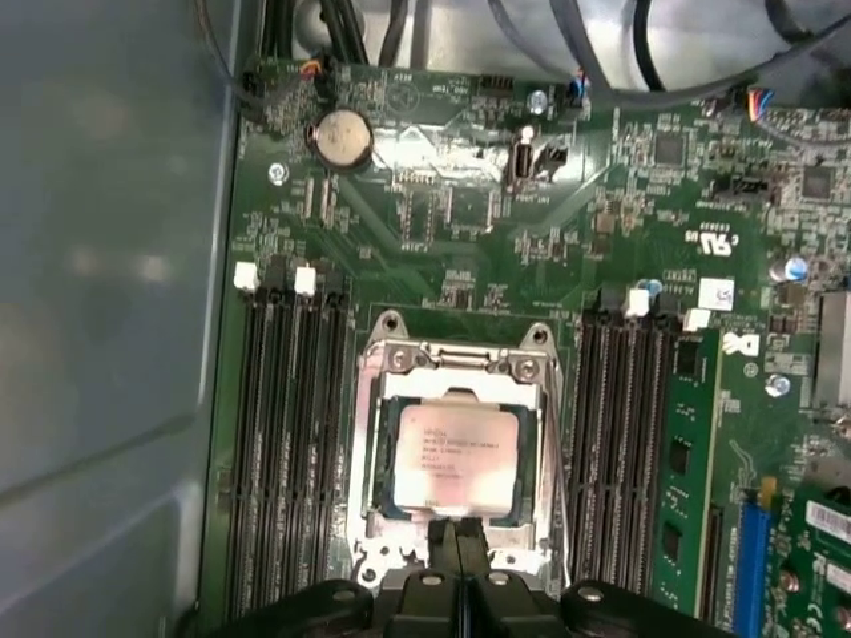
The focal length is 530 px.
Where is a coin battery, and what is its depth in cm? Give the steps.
Pixel: (341, 134)
Endpoints: (325, 115), (361, 168)
Size in pixels = √((361 − 325)² + (168 − 115)²) = 64 px
Real size ≈ 2.3 cm
Depth = focal length × real size ÷ size in pixels = 530 × 2.3 ÷ 64 = 19.0 cm
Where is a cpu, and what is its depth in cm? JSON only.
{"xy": [455, 460], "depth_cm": 18.9}
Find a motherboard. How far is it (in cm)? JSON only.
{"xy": [438, 226], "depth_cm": 19.7}
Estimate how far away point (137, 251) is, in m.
0.14
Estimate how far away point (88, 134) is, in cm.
11.4
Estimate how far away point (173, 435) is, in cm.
16.9
